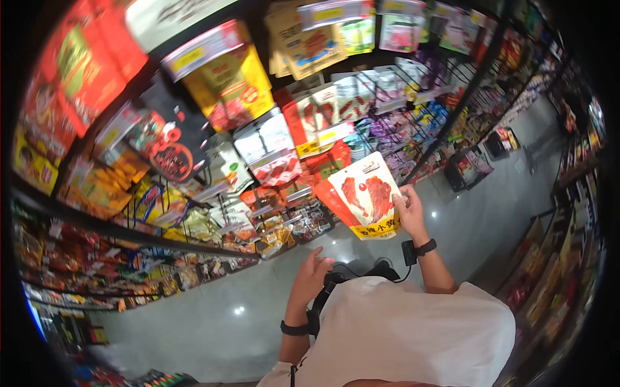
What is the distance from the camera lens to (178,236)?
781 mm

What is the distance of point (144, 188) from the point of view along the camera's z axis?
0.52m

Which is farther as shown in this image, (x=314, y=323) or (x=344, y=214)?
(x=344, y=214)

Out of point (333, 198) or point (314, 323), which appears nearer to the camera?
point (314, 323)

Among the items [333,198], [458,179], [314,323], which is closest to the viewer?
[314,323]

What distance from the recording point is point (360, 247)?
4.780 feet

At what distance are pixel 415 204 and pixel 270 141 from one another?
0.43m

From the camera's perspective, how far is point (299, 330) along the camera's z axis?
1.203 ft

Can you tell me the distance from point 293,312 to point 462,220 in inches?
63.98

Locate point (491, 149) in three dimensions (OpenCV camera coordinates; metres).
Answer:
(1.779, -0.427, 1.296)

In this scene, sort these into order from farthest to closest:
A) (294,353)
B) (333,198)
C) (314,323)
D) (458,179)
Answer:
(458,179), (333,198), (314,323), (294,353)

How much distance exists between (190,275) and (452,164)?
232.5 centimetres

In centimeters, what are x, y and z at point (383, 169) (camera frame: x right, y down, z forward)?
(16.8, -5.4, 43.4)

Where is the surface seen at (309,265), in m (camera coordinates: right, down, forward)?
(-0.002, 0.170, 0.442)

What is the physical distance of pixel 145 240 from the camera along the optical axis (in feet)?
4.02

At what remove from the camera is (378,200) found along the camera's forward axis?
0.48 meters

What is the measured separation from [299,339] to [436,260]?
378mm

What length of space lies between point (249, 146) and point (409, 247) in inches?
20.68

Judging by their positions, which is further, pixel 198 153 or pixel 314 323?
pixel 314 323

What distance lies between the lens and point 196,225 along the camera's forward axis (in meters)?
0.77

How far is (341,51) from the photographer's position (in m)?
0.38

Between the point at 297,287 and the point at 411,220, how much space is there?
0.31 m

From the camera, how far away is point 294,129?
0.61m
